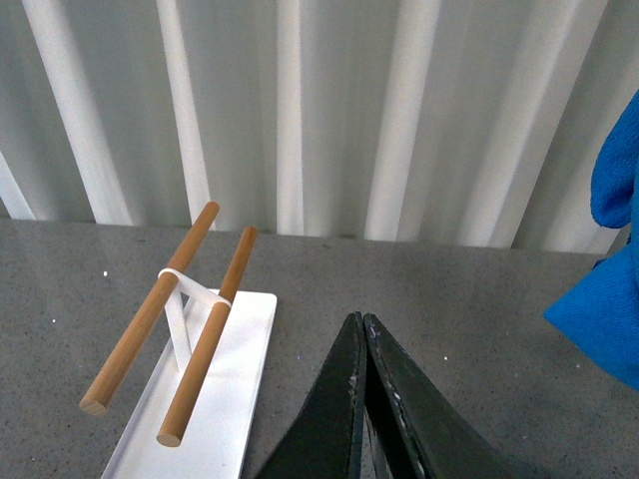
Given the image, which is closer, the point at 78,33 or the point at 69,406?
the point at 69,406

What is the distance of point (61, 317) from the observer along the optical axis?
47.4 cm

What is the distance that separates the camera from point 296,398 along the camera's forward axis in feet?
1.295

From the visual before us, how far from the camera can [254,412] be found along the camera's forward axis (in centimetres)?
38.0

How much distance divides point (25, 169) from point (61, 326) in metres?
0.301

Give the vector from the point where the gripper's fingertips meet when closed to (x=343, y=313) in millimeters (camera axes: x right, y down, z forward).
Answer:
(22, 64, 402)

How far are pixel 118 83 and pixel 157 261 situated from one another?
0.833 feet

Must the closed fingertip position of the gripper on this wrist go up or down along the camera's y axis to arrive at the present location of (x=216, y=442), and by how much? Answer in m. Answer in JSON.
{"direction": "down", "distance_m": 0.152}

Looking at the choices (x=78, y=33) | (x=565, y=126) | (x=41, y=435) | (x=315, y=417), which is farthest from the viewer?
(x=565, y=126)

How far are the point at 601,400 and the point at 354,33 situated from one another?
19.88 inches

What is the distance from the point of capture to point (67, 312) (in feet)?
1.584

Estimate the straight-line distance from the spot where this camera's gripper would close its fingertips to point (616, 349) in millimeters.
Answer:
219

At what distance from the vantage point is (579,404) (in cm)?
40.6

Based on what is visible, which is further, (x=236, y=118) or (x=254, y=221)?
(x=254, y=221)

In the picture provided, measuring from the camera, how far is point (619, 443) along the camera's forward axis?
373 mm

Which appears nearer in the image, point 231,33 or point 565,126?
point 231,33

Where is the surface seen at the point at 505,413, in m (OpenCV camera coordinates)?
(0.186, 0.167, 0.393)

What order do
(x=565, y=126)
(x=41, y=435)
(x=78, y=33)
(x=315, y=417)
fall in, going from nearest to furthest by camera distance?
(x=315, y=417) < (x=41, y=435) < (x=78, y=33) < (x=565, y=126)

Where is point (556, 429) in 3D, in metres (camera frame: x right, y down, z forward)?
(0.229, 0.178, 0.381)

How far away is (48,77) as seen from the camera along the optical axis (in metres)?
0.523

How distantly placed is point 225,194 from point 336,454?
594mm

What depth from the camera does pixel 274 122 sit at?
57.1 cm

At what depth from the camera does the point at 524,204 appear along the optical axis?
2.037ft

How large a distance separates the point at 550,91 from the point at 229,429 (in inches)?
21.56

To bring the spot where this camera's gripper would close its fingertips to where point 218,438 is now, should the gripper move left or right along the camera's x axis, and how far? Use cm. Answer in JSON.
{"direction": "left", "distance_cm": 9.9}

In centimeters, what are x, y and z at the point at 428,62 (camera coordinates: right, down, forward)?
(13.6, -22.8, 49.0)

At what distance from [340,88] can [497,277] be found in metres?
0.353
